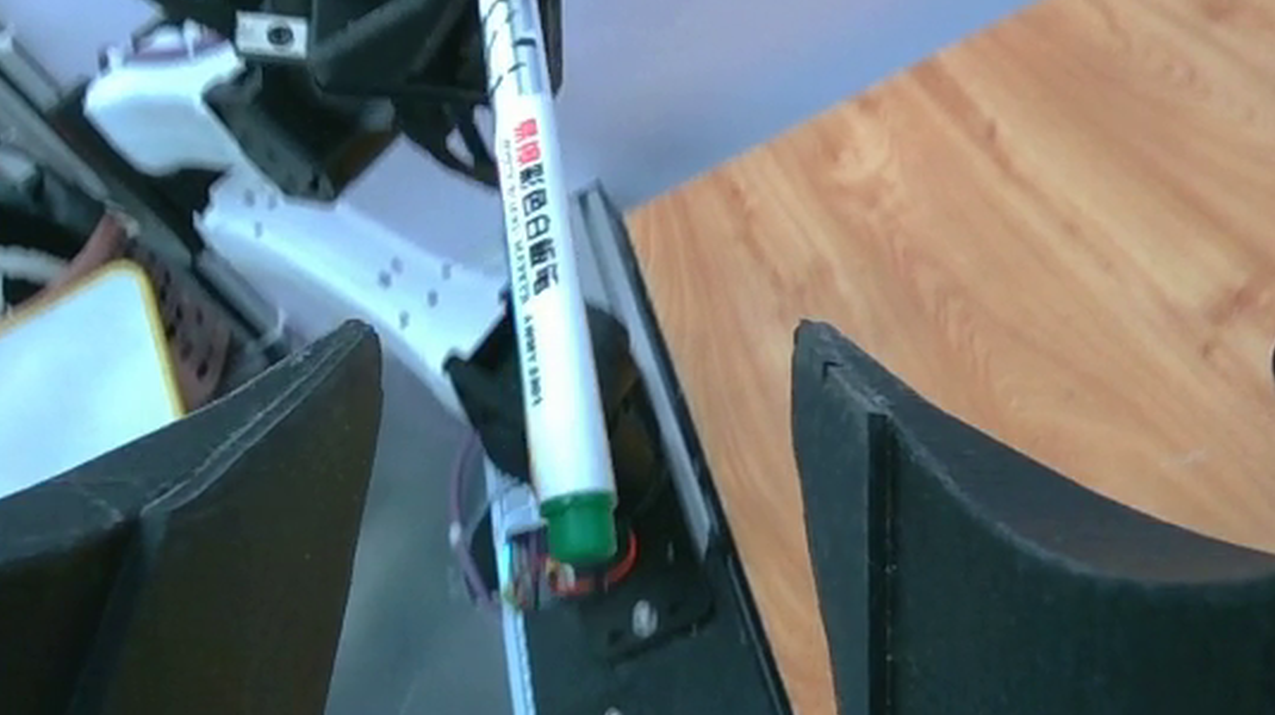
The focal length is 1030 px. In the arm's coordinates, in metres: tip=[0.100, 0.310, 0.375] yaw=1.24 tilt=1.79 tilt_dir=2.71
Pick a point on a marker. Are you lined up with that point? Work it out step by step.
Marker: pixel (549, 308)
Where the gripper would land, going straight down: (586, 347)
Offset right in the picture ~ -0.002 m
Offset up in the picture ~ 0.000 m
Picture right, in the arm's axes = (cos(yaw), sin(yaw)) = (cos(1.24), sin(1.24)) = (0.325, 0.946)
Picture up, in the arm's axes = (-sin(yaw), cos(yaw)) = (-0.946, 0.325)
Move = offset right * picture right + offset up * picture up = -0.002 * (0.325, 0.946) + 0.000 * (-0.946, 0.325) = (-0.001, -0.002) m
Target = tip + move = (0.100, 0.310) + (-0.001, -0.002) = (0.099, 0.308) m
Distance to move = sqrt((-0.001)**2 + (-0.002)**2) = 0.002 m
Lined up (within 0.02 m)? 0.002 < 0.02, so yes
